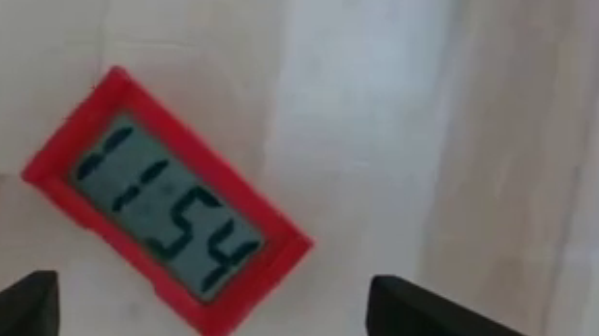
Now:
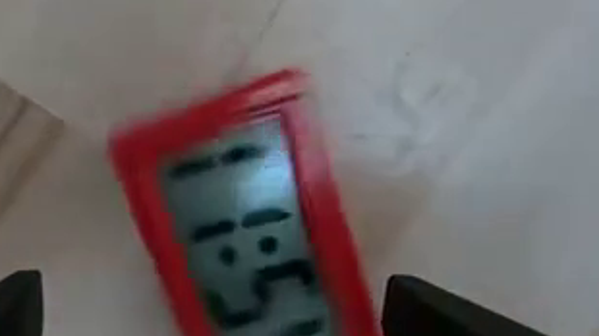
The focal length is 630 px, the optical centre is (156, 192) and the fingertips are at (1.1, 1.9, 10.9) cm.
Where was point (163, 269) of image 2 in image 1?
[107, 239]
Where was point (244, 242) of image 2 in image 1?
[151, 194]
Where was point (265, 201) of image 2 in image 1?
[149, 160]
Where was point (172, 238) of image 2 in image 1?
[102, 215]
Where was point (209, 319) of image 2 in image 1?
[156, 257]
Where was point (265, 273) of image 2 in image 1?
[176, 208]
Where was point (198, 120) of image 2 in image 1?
[73, 130]
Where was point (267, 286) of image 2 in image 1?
[182, 216]
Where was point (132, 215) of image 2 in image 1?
[65, 212]
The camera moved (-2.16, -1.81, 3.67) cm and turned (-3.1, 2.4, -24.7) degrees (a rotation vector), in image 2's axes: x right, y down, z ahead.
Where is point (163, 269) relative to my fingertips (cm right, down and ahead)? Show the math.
Match in image 1: (107, 239)
Lens distortion: small
With the camera's turn undone = (107, 239) rotated by (3.1, -2.4, 24.7) degrees = (73, 176)
Parallax in y = 176 - 269 = -93 px
Pixels from centre = 176 - 192 = -16 px
Depth = (focal length * move down - pixels from centre * move ahead) / parallax = (630 * (-1.81) - (-16) * 3.67) / (-93) = (-1140.3 - (-58.72)) / (-93) = -1081.58 / (-93) = 11.6 cm
Right of the camera = (x - centre x) * depth / focal length = (163 - 156) * 11.6 / 630 = 0.1 cm
Down from the camera = (y - centre y) * depth / focal length = (269 - 192) * 11.6 / 630 = 1.4 cm
From the fingertips = (right, down, depth) - fingertips = (0.1, 1.4, 11.6) - (1.1, 1.9, 10.9) = (-1.0, -0.5, 0.7) cm
Between the fingers? maybe
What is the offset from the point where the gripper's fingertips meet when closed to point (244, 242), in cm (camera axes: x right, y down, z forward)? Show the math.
Match in image 1: (151, 194)
Lens distortion: small
With the camera's turn undone = (151, 194) rotated by (3.1, -2.4, 24.7) degrees = (132, 153)
Parallax in x = 132 - 244 = -112 px
Pixels from centre = 132 - 156 = -24 px
Depth = (focal length * move right - pixels from centre * move ahead) / parallax = (630 * (-2.16) - (-24) * 3.67) / (-112) = (-1360.8 - (-88.08)) / (-112) = -1272.72 / (-112) = 11.4 cm
Right of the camera = (x - centre x) * depth / focal length = (244 - 156) * 11.4 / 630 = 1.6 cm
Down from the camera = (y - centre y) * depth / focal length = (242 - 192) * 11.4 / 630 = 0.9 cm
From the fingertips = (right, down, depth) - fingertips = (1.6, 0.9, 11.4) - (1.1, 1.9, 10.9) = (0.5, -1.0, 0.5) cm
Between the fingers? maybe
